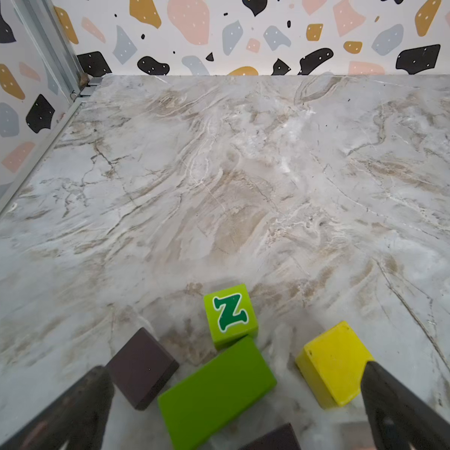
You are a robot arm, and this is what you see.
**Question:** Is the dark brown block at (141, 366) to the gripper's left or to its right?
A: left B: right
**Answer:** A

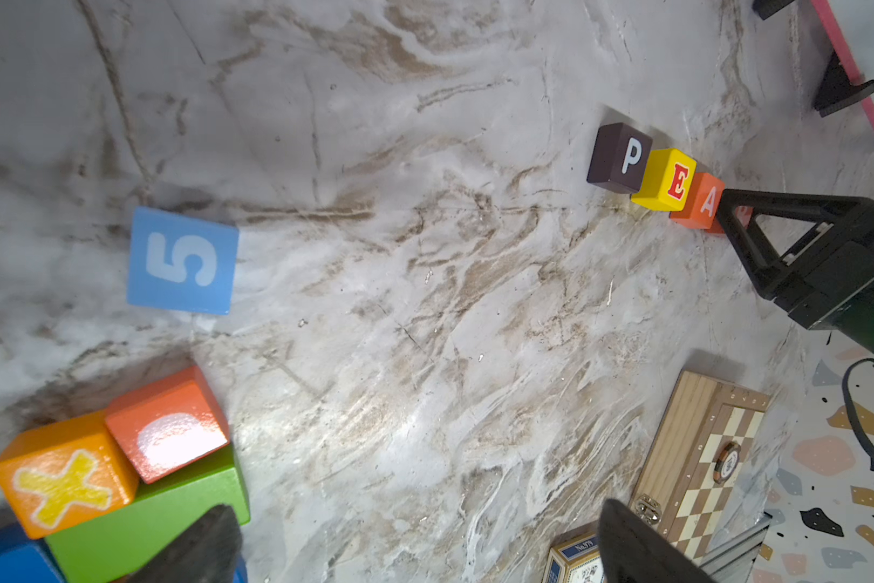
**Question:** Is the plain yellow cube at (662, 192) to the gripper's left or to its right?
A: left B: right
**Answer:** B

